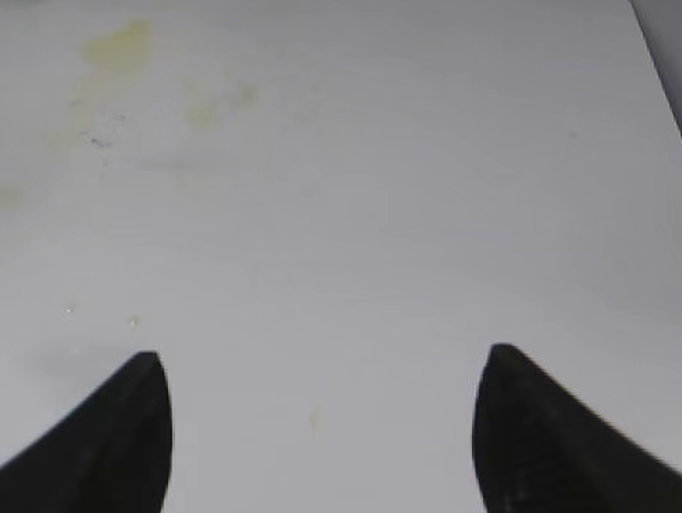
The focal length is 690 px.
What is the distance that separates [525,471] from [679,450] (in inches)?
11.78

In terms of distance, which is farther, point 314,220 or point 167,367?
point 314,220

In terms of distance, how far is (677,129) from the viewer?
512mm

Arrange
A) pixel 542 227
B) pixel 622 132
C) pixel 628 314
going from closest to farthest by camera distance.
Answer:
pixel 628 314, pixel 542 227, pixel 622 132

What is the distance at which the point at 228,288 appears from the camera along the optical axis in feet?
1.240

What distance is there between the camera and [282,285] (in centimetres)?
38.3

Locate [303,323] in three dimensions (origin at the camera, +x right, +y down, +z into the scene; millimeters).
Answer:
(-20, 36, 370)

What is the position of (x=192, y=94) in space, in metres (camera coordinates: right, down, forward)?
(-0.102, -0.111, 0.473)

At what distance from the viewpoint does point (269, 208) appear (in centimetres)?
41.7

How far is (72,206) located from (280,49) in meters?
0.204

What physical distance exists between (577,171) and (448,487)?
0.248 metres

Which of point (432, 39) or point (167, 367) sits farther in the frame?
point (432, 39)

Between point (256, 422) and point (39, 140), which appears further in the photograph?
point (39, 140)

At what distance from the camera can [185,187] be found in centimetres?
41.9

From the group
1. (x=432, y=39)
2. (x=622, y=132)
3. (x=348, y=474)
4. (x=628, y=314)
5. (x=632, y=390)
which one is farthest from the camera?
(x=432, y=39)

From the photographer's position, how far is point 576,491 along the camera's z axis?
0.269 feet

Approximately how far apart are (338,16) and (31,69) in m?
0.233

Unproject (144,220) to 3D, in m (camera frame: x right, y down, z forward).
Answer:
(-0.114, -0.021, 0.400)

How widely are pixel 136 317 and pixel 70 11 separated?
11.01 inches

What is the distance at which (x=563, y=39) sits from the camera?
0.570 m

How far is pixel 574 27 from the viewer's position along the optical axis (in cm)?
58.2

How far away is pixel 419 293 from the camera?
392mm

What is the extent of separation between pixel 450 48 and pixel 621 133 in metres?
0.145
